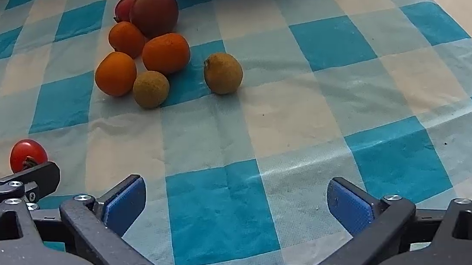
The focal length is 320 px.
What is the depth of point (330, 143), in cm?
17.9
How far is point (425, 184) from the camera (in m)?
0.15
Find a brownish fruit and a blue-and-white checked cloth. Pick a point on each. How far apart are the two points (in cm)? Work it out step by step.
Brownish fruit: at (223, 74), depth ≈ 19.8 cm
Blue-and-white checked cloth: at (365, 85), depth ≈ 20.3 cm
Offset across the image ≈ 9.4 cm
Depth offset = 20.3 − 19.8 = 0.5 cm
Distance = √(offset across the image² + depth offset²) = √(9.4² + 0.5²) = 9.4 cm
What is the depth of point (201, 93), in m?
0.21
